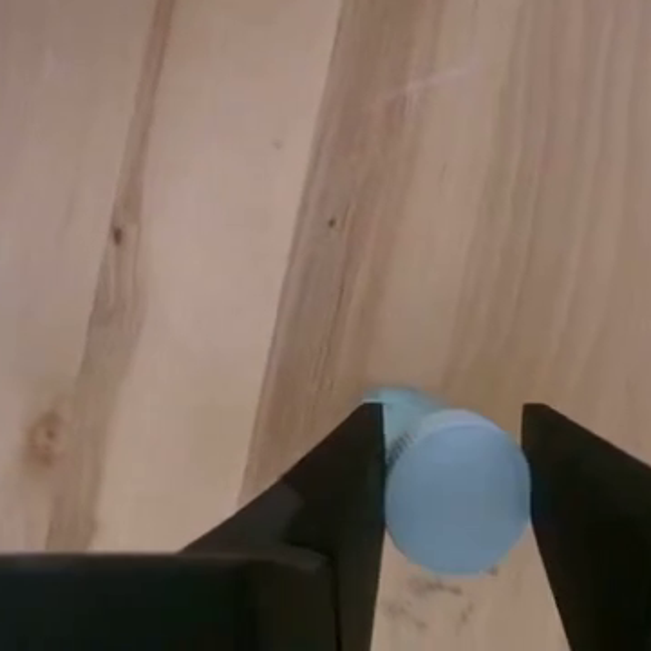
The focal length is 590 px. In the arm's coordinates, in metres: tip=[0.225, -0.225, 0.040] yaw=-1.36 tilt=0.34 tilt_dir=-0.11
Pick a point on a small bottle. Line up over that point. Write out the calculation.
Small bottle: at (458, 469)
Where the gripper would land: (450, 432)
Error right in the picture ≈ 0.000 m
Error up in the picture ≈ -0.005 m
Picture right, in the arm's axes = (cos(yaw), sin(yaw)) = (cos(-1.36), sin(-1.36)) = (0.209, -0.978)
Picture up, in the arm's axes = (-sin(yaw), cos(yaw)) = (0.978, 0.209)
Move = error right × picture right + error up × picture up = 0.000 × (0.209, -0.978) + (-0.005) × (0.978, 0.209) = (-0.005, -0.001) m
New position = tip + move = (0.225, -0.225) + (-0.005, -0.001) = (0.220, -0.226) m
Distance to move = √((-0.005)² + (-0.001)²) = 0.005 m
Lined up already (within 0.02 m)? 0.005 < 0.02, so yes
